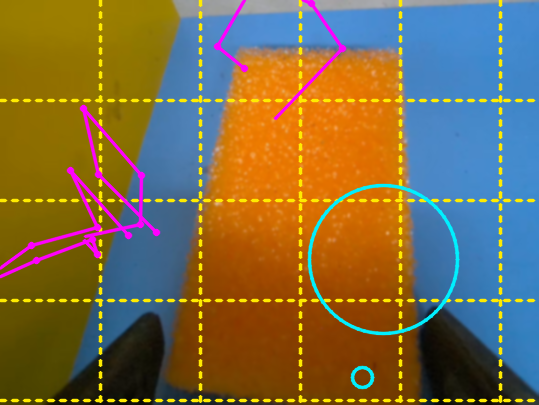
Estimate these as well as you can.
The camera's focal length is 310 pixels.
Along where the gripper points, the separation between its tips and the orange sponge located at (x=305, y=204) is 2.2 centimetres.
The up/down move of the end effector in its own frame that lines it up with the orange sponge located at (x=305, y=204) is 2.9 centimetres up.
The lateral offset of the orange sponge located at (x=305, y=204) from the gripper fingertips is 0.4 centimetres to the right.
